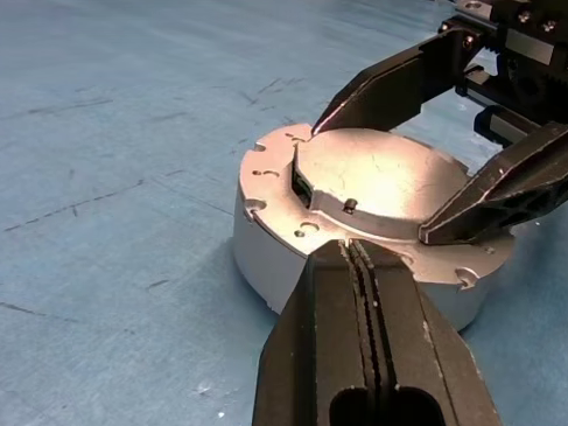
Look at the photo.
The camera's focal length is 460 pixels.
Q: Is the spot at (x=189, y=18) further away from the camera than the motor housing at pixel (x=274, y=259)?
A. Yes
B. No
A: A. Yes
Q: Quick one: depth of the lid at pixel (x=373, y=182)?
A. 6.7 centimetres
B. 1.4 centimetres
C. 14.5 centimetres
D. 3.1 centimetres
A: C. 14.5 centimetres
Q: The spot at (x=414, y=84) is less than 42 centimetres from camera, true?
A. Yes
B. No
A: A. Yes
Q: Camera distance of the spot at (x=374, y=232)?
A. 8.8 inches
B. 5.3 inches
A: B. 5.3 inches
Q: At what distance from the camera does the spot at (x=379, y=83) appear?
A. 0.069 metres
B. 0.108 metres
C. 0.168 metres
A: C. 0.168 metres
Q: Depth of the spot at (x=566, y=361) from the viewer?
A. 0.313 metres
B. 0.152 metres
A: B. 0.152 metres
